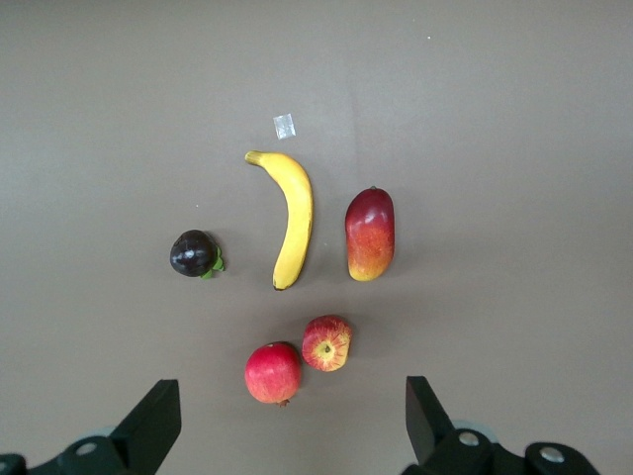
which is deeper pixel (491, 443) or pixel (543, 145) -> pixel (543, 145)
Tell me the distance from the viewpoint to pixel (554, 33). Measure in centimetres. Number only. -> 47.0
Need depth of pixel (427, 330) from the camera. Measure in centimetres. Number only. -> 54.2
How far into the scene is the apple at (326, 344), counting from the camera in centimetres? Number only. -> 49.0
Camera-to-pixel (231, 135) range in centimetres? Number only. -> 51.4
